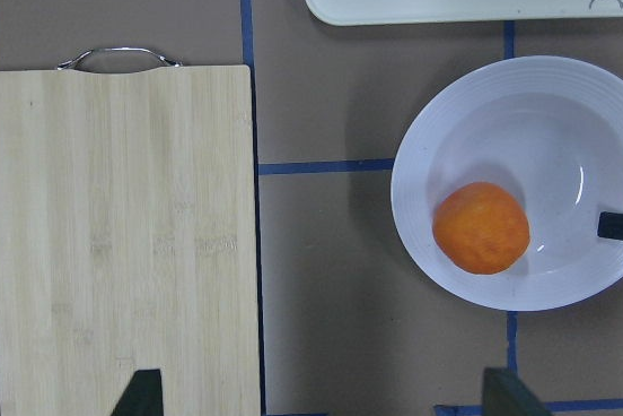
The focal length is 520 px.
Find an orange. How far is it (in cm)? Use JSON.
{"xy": [481, 228], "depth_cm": 43.8}
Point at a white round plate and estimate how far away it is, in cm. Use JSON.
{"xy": [541, 127], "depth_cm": 47.6}
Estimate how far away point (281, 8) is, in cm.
47.5
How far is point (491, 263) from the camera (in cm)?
44.0
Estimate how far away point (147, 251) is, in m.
0.471
